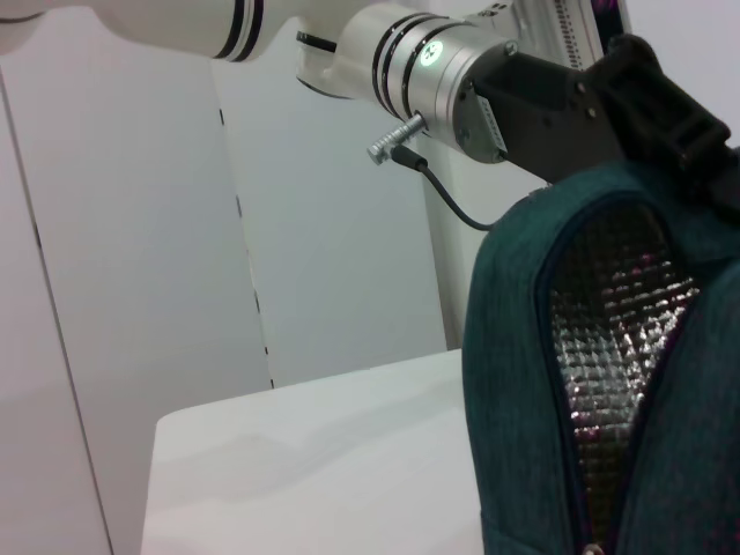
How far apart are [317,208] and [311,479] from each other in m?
0.820

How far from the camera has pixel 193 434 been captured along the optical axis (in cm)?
58.8

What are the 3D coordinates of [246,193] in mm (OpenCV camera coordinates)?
(-230, -151, 1229)

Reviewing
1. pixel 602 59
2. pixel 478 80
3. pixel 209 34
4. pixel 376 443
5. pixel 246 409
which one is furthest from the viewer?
pixel 246 409

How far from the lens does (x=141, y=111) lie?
47.10 inches

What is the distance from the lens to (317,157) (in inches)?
48.80

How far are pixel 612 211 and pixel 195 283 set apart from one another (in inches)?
43.09

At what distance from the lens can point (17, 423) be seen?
1.187m

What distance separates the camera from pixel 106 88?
118.5cm

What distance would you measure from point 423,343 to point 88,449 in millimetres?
622

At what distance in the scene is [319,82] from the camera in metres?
0.413

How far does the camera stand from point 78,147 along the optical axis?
118.0 centimetres

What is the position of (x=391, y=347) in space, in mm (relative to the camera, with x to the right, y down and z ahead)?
(26, 127, 1310)

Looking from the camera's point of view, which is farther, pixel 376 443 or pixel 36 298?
pixel 36 298

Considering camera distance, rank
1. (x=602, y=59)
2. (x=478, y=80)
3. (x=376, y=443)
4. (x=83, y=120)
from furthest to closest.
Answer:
(x=83, y=120), (x=376, y=443), (x=478, y=80), (x=602, y=59)

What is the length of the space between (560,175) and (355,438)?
0.319 m

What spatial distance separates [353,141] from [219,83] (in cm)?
24.9

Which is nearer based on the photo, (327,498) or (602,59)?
(602,59)

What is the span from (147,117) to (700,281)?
113.5 centimetres

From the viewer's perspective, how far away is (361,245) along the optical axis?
4.164 ft

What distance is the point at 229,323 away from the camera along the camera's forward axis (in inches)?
49.26

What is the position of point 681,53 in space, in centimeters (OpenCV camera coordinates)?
(28.6, -21.3, 66.6)

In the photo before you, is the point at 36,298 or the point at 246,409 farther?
the point at 36,298
